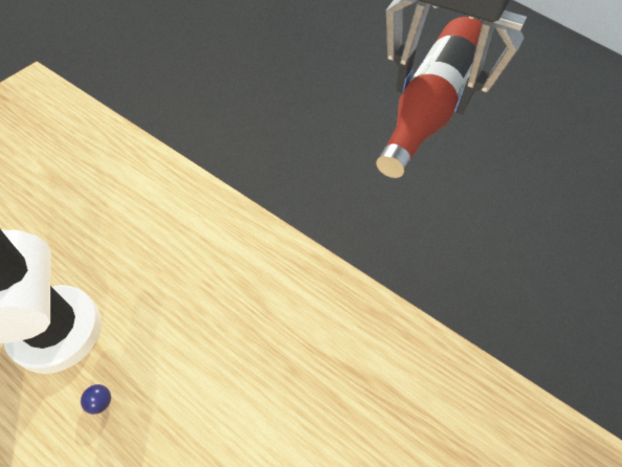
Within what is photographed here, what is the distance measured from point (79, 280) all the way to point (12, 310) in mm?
234

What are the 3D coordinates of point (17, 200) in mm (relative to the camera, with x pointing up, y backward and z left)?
(61, -842, 545)

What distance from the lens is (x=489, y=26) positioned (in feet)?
1.361

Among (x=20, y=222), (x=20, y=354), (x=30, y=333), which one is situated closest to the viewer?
(x=30, y=333)

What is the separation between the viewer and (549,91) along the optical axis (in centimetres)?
200.7

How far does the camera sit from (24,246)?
1.877ft

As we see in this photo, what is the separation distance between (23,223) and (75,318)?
254 mm

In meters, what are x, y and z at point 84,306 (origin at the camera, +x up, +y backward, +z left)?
(-0.111, -0.696, 0.346)

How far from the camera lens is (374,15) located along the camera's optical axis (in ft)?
7.493

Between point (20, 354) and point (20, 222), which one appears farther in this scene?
point (20, 222)

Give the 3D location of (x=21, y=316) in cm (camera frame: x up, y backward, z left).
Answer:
(-10.0, -54.4, 34.7)

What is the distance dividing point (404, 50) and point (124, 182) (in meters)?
0.609

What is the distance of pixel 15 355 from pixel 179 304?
0.237 metres

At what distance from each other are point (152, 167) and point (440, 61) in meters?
0.599

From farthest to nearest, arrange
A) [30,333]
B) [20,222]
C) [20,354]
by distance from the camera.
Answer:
[20,222]
[20,354]
[30,333]

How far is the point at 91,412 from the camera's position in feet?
2.040

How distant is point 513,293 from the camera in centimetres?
147.2

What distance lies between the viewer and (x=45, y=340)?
0.642m

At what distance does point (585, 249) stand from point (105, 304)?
151.3 cm

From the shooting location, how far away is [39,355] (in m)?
0.653

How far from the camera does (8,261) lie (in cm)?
51.7

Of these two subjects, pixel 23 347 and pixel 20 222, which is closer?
pixel 23 347
